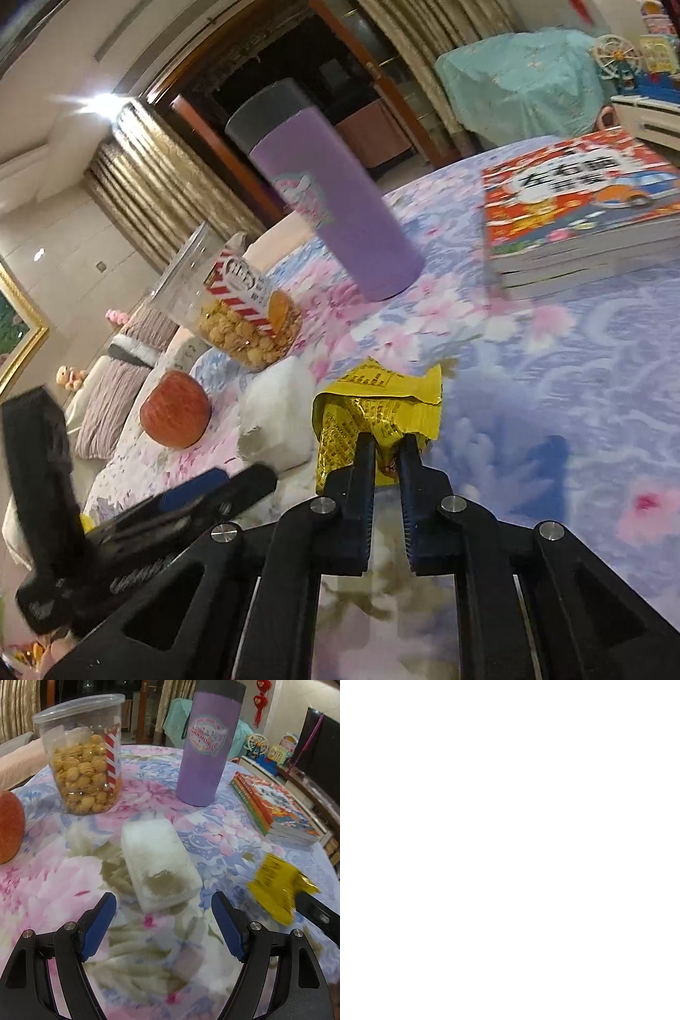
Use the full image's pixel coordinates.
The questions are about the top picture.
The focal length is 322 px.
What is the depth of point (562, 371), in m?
0.135
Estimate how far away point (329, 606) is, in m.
0.115
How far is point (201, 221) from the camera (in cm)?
216.1
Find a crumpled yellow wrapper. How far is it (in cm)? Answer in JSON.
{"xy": [376, 413], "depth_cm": 12.0}
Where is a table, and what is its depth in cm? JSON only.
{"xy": [638, 397], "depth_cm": 10.3}
